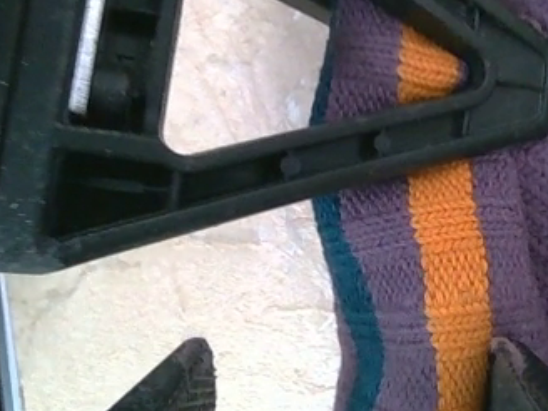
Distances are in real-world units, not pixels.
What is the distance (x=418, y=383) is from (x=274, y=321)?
7.9 centimetres

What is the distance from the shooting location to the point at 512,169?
0.099 meters

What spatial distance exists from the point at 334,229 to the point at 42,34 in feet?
0.160

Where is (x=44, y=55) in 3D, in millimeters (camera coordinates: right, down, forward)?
(-23, -15, 68)

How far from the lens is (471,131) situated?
0.310 feet

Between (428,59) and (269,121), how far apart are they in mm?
90

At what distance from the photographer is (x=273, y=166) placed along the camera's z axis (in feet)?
0.272

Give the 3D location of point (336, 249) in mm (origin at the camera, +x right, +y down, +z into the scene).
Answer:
(9, 6, 98)

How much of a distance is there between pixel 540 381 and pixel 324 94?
0.050 metres

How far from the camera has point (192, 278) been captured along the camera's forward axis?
192 millimetres

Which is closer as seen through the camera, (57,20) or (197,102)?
(57,20)

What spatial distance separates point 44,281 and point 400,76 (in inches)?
7.26

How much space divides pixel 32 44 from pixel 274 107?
116 mm

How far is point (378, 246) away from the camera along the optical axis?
0.094m

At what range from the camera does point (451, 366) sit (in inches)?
3.55

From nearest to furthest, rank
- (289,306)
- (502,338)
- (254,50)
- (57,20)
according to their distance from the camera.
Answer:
(57,20) → (502,338) → (289,306) → (254,50)

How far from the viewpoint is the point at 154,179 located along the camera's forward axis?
76mm

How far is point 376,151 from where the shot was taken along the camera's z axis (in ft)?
0.294

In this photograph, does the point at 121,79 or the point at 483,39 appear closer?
the point at 121,79

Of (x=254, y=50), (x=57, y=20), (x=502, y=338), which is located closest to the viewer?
(x=57, y=20)

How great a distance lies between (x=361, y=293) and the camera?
0.315ft

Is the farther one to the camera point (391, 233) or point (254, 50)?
point (254, 50)

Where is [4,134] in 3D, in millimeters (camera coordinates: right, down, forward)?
(-27, -7, 69)
